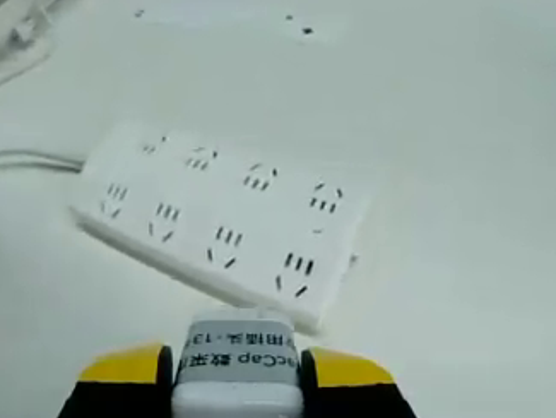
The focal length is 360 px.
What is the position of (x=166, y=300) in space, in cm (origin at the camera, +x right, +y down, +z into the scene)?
(-7.4, 6.3, 23.2)

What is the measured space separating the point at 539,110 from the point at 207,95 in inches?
12.94

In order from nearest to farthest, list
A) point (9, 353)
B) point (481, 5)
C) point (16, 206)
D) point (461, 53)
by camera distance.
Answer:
point (9, 353)
point (16, 206)
point (461, 53)
point (481, 5)

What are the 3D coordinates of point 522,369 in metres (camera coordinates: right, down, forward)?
(0.178, 0.114, 0.196)

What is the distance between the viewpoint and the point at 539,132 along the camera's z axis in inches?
10.65

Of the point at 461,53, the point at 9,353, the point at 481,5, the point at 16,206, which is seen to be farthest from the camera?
the point at 481,5

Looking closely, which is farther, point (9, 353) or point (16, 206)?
point (16, 206)

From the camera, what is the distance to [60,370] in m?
0.203

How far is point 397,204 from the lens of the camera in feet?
0.816

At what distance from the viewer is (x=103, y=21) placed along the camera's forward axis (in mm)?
394

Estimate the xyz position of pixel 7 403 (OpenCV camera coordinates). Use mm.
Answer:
(-195, 151, 185)

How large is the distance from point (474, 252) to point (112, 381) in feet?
0.779

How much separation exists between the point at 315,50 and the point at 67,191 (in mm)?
267

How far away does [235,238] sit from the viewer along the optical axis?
0.210m

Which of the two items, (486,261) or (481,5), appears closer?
(486,261)

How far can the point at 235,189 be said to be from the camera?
22.2 cm

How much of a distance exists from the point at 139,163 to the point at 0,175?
0.203 metres

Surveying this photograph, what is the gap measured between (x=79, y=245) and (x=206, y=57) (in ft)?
0.705

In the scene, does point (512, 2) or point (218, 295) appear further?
point (512, 2)

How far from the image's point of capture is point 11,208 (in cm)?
27.6

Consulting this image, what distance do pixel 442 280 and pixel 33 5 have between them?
61.5 cm

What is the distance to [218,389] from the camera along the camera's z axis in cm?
7.9

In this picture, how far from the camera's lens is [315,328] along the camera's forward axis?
0.682 feet
